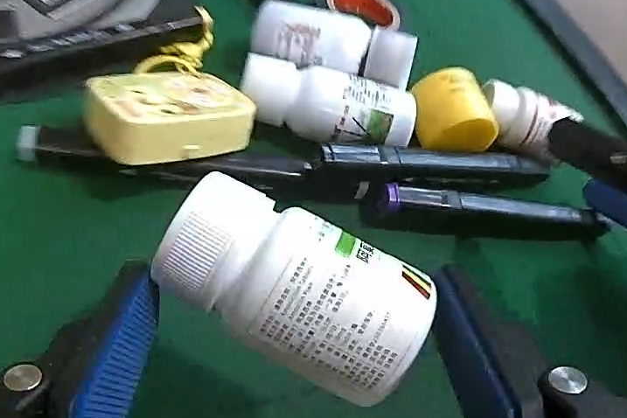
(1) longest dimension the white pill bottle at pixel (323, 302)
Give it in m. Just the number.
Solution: 0.051
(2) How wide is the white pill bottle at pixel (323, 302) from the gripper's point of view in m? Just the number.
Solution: 0.028
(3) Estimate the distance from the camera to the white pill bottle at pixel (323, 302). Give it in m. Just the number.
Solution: 0.089
